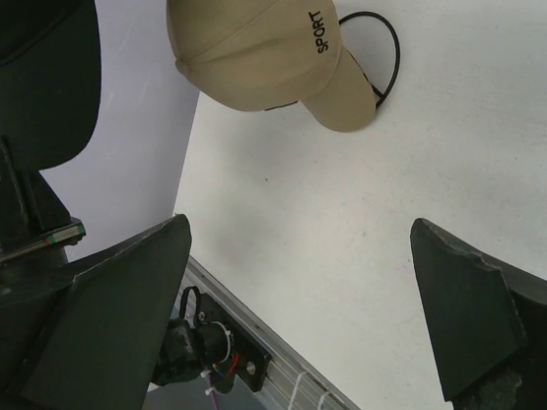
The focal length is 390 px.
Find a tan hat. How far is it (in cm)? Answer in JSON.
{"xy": [254, 35], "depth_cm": 32.7}
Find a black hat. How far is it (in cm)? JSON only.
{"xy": [49, 26], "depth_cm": 24.3}
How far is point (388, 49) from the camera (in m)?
0.47
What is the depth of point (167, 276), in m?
0.13
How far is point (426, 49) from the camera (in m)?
0.44
